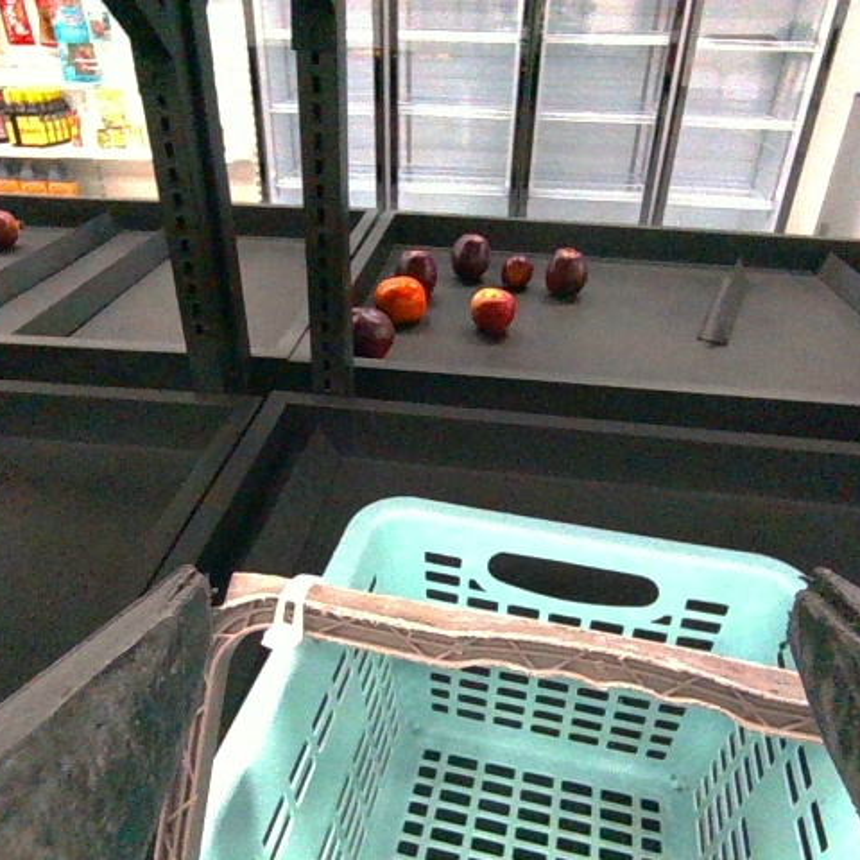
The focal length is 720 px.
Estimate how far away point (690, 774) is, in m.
0.49
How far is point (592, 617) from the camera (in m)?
0.48
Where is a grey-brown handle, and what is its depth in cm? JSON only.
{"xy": [577, 651], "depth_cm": 23.9}
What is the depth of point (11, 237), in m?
1.51
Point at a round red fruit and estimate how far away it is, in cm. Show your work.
Pixel: (491, 310)
Edge pixels: (493, 287), (493, 337)
Size in pixels = 337 - 287 = 50 px
Actual size ≈ 8.4 cm
Distance = focal length · actual size / size in pixels = 720 · 8.4 / 50 = 121.0 cm
